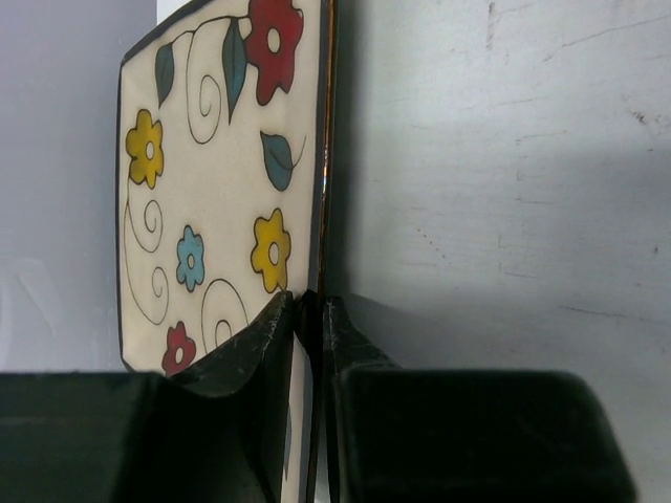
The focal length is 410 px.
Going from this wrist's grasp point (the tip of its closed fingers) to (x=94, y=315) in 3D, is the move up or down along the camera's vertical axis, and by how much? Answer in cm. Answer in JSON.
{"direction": "down", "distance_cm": 2.7}

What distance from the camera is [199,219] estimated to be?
19.2 centimetres

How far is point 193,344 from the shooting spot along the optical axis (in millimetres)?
198

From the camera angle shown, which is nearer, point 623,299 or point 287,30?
point 623,299

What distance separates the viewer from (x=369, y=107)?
14.1cm

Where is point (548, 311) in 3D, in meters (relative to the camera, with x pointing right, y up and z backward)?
(0.056, -0.014, -0.103)

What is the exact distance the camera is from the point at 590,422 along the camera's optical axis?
32mm

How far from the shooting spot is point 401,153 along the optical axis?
0.435 ft

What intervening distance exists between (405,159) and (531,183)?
40 mm

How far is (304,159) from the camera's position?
14.6 centimetres

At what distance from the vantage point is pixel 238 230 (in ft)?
0.563

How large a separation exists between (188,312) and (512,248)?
152 mm

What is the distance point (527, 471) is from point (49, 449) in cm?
3.5

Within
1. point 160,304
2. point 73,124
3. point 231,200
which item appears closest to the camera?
point 231,200

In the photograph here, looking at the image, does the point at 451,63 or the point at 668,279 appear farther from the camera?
the point at 451,63

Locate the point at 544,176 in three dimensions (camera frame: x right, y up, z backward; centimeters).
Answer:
(5.4, 2.0, -10.2)

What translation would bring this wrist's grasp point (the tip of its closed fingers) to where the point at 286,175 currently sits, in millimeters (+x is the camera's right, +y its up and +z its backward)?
(-10, 46, -2)

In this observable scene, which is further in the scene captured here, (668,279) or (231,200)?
(231,200)

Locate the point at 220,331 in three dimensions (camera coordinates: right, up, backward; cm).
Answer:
(-4.7, -3.4, -18.2)

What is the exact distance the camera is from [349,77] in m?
0.147

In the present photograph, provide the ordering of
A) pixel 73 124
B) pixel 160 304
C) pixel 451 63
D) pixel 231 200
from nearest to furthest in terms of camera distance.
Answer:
pixel 451 63
pixel 231 200
pixel 160 304
pixel 73 124

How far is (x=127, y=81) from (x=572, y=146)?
23.8cm

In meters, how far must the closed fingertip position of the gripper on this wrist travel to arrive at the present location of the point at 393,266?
0.033

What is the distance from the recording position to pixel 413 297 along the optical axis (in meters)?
0.132

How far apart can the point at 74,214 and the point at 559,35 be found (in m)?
0.296

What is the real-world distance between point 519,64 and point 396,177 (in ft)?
0.153

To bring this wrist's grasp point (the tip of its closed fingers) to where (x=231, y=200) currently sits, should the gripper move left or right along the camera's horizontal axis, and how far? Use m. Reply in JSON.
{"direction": "left", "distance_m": 0.035}
